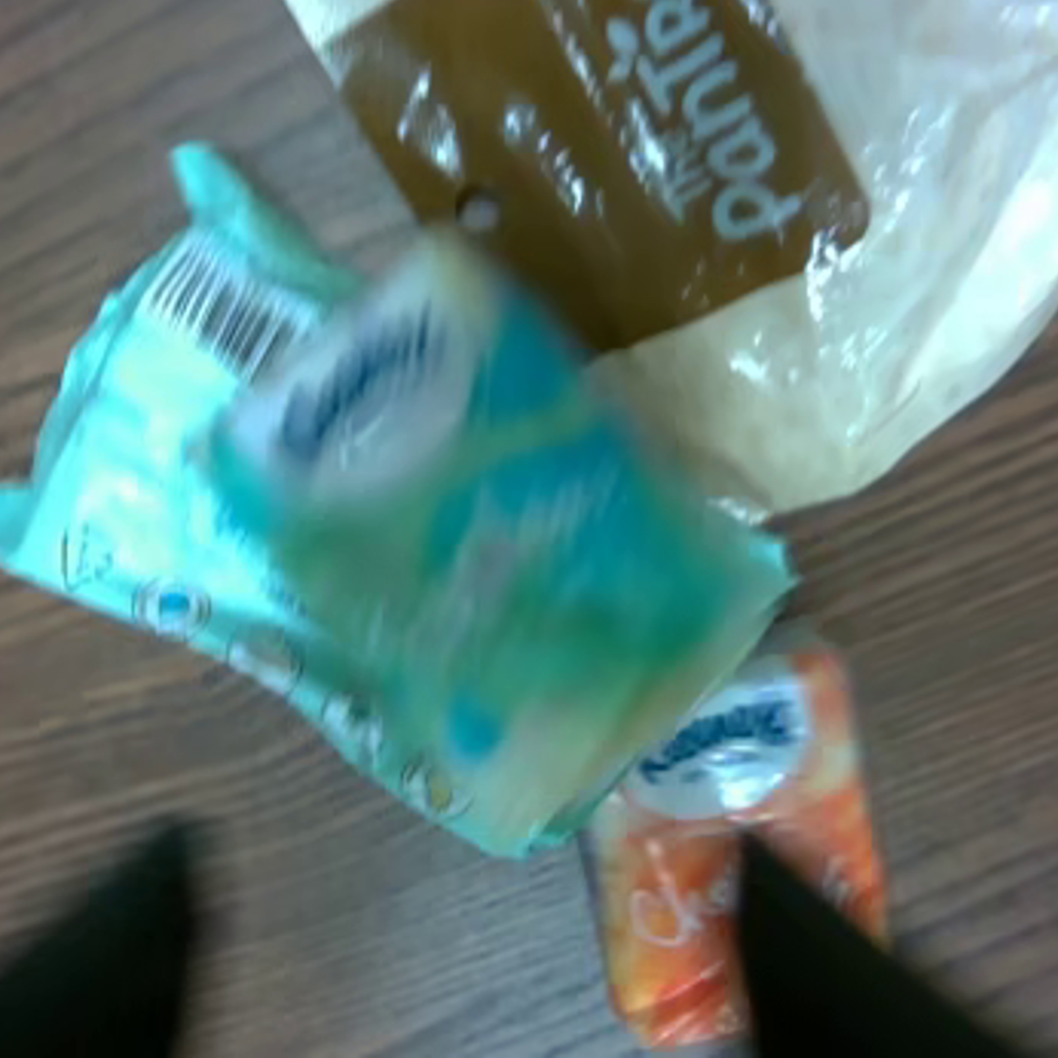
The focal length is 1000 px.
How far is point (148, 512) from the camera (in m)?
0.170
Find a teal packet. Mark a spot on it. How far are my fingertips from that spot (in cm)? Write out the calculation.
Where the fingertips would meet: pixel (469, 868), depth ≈ 9.5 cm
Teal packet: pixel (536, 594), depth ≈ 12.8 cm
Ahead = object depth - fingertip depth = 12.8 - 9.5 = 3.3 cm
Right of the fingertips ≈ 0.9 cm
Down from the fingertips ≈ -2.3 cm
Distance = sqrt(ahead^2 + right^2 + down^2) = sqrt(3.3^2 + 0.9^2 + (-2.3)^2) = 4.1 cm
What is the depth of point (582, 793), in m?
0.132
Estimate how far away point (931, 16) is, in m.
0.144
